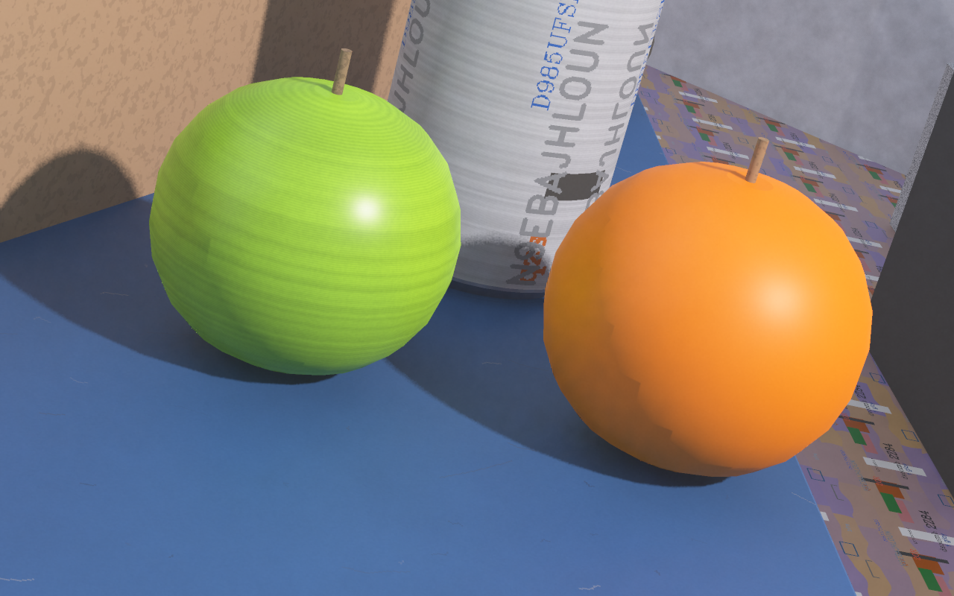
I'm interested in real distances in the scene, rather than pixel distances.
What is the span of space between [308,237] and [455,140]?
101mm

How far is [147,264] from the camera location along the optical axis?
46.5 centimetres

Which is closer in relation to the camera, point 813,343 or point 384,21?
point 813,343

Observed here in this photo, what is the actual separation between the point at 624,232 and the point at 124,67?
0.486 ft

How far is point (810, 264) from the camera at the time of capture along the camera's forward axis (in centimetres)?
40.0

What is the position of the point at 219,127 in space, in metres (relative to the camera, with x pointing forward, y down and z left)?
(0.403, -0.037, 0.056)

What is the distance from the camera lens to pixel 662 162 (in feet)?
2.149

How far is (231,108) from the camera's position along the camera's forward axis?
1.333ft

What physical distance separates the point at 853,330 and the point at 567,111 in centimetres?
10.9

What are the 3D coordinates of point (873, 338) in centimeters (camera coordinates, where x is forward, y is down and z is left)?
(305.2, 6.7, -65.7)

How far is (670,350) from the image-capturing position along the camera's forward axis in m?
0.394

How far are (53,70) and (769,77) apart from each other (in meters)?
3.930

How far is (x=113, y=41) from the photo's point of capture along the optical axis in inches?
18.30

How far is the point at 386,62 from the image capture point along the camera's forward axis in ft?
1.992

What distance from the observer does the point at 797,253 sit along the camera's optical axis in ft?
1.309

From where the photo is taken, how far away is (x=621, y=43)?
1.566 ft

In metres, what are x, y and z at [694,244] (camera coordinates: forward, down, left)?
(0.396, -0.011, -0.047)

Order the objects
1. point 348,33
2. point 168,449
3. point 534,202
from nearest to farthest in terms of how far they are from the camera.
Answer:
point 168,449 → point 534,202 → point 348,33

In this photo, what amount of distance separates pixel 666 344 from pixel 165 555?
117 mm

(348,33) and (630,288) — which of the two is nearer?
(630,288)

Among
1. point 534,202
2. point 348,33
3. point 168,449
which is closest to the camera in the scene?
point 168,449

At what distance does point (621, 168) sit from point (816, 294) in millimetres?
243
